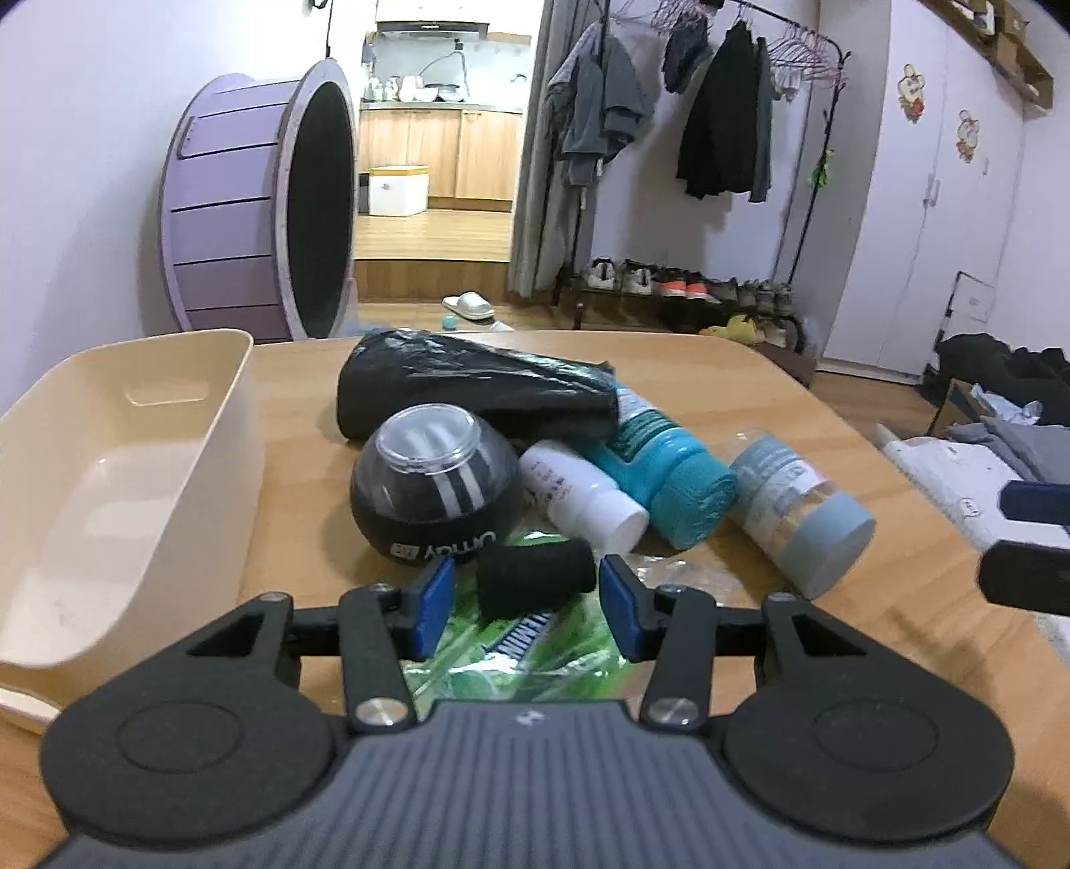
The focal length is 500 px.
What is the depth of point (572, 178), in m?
1.503
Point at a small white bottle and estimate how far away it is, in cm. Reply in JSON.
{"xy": [577, 496], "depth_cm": 20.9}
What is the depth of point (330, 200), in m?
1.379
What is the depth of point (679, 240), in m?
1.925
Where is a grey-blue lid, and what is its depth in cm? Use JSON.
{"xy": [837, 529], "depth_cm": 17.9}
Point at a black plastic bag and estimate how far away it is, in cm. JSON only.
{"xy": [533, 396], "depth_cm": 23.0}
